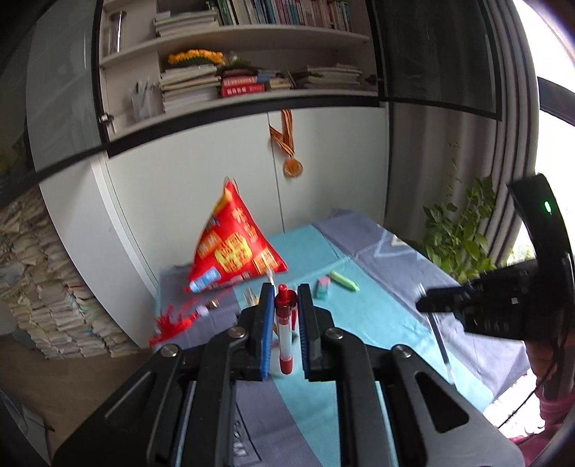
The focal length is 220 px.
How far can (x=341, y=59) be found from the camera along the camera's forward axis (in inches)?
31.55

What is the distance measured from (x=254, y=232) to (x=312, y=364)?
1.159 feet

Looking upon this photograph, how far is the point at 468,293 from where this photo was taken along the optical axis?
0.474 ft

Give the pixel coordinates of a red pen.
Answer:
(284, 334)

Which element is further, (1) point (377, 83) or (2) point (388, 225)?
(2) point (388, 225)

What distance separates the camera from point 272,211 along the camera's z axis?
76.9 cm

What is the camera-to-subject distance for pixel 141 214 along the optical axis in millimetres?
573

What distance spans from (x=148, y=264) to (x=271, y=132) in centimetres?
60.8

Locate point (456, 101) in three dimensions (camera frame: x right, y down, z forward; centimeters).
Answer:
(56.0, -44.6, 47.1)

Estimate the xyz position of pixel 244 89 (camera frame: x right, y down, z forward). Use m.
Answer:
(-0.134, -0.438, 0.551)

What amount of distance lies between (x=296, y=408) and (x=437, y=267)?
1.294ft

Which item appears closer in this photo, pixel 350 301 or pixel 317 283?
pixel 350 301

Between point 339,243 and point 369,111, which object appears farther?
point 369,111

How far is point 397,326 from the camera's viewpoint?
0.308m

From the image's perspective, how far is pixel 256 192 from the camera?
0.710 m

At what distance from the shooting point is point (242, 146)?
2.032 feet

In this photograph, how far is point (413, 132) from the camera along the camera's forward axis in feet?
2.468

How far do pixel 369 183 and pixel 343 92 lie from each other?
406 millimetres
